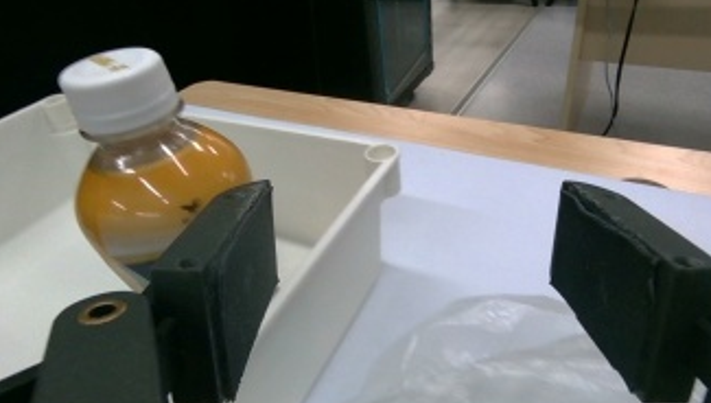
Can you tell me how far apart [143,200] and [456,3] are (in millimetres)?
3361

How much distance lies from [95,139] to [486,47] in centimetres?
254.6

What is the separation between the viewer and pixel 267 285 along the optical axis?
0.10 meters

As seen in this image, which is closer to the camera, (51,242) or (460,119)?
(51,242)

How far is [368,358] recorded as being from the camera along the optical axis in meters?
0.25

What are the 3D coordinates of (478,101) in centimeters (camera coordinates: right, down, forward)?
(51.7, -41.8, 196.3)

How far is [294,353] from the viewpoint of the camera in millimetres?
206

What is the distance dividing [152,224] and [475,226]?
221 mm

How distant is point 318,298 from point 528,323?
115 mm

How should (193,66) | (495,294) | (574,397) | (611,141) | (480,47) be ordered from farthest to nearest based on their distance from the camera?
(480,47) > (193,66) > (611,141) > (495,294) > (574,397)

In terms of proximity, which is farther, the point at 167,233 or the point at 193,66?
the point at 193,66

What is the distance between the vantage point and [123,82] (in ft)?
0.47

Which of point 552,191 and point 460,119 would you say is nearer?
point 552,191

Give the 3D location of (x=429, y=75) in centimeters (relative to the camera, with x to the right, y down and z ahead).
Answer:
(35.7, -59.6, 223.3)

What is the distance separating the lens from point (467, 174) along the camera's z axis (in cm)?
36.9

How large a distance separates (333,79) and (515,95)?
2.816 ft

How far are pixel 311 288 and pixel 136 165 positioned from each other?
0.09m

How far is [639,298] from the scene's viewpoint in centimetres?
7.3

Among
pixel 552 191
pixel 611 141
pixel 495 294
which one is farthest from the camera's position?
pixel 611 141

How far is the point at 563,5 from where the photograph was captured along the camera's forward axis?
281.5cm

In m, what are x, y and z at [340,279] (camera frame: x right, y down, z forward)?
(-0.007, 0.038, 0.233)

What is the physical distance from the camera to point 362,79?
157.2cm

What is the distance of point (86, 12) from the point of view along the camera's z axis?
3.855ft
